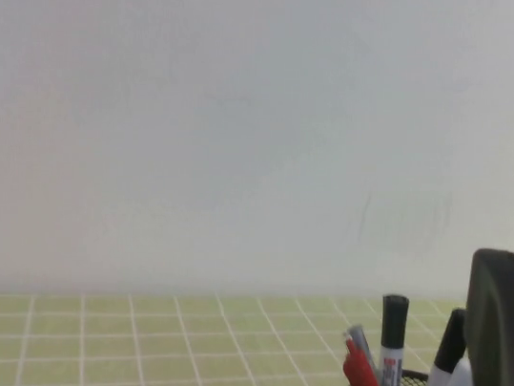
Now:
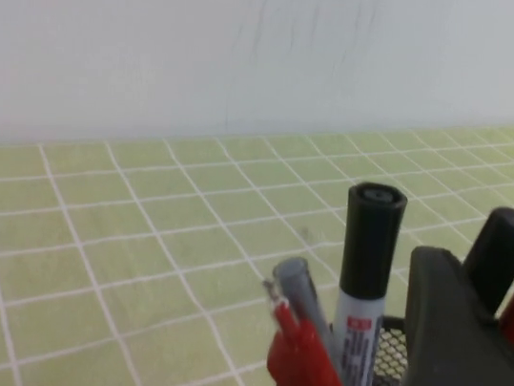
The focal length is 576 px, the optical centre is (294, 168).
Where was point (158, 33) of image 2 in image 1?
[294, 224]
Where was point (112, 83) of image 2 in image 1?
[263, 256]
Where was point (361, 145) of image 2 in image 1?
[442, 309]
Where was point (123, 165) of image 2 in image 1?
[267, 311]
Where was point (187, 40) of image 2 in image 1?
[312, 228]
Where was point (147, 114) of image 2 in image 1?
[283, 277]
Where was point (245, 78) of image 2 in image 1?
[351, 255]
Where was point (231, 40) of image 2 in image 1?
[341, 228]
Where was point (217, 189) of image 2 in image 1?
[329, 330]
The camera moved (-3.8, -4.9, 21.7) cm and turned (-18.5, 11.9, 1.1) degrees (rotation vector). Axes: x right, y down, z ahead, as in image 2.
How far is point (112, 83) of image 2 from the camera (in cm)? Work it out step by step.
Same point in image 1: (263, 256)
Lens distortion: small
Corrected for the turn = (263, 256) rotated by (18.5, -11.9, -1.1) degrees = (138, 69)
Disparity in x = 138 - 112 = 26 px
Pixels from centre = 138 - 294 = -156 px
Depth = (focal length * move right - pixels from centre * move ahead) / disparity = (576 * (-3.8) - (-156) * 21.7) / 26 = (-2188.8 - (-3385.2)) / 26 = 1196.4 / 26 = 46.0 cm
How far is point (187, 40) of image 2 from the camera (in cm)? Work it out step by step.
Same point in image 1: (312, 228)
Lens distortion: small
Corrected for the turn = (312, 228) rotated by (18.5, -11.9, -1.1) degrees = (189, 39)
Disparity in x = 189 - 187 = 2 px, too small to triangulate
Depth by eye ~ 47.3 cm
